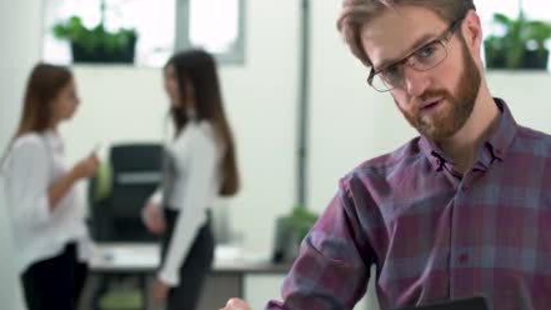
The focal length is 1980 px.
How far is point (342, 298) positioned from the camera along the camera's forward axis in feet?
8.41

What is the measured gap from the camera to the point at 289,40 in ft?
40.9

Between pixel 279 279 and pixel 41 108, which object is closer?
pixel 41 108

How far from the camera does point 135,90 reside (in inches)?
473

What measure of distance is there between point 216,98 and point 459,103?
4.76 meters

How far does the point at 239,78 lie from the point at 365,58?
9854 millimetres

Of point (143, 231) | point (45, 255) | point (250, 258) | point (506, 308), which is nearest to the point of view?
point (506, 308)

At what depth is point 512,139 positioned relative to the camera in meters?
2.45

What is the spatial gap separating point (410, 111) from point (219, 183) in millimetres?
4922

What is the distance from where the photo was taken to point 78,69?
1112cm

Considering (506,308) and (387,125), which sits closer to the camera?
(506,308)

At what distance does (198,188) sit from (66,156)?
16.4 feet

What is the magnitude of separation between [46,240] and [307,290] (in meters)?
4.59

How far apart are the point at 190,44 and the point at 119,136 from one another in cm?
79

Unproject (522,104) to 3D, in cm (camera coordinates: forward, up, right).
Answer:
(863, 22, 108)

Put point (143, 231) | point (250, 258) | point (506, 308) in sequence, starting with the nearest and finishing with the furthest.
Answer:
point (506, 308), point (250, 258), point (143, 231)

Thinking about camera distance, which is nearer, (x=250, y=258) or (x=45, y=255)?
(x=45, y=255)

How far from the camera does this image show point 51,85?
724cm

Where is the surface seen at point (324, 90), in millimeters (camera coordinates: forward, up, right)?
(12379, 401, 304)

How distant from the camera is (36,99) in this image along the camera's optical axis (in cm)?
722

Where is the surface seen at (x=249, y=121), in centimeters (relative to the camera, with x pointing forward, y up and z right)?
(1235, 21, -16)

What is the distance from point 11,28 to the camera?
8.10 m

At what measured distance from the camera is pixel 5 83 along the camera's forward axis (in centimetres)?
787
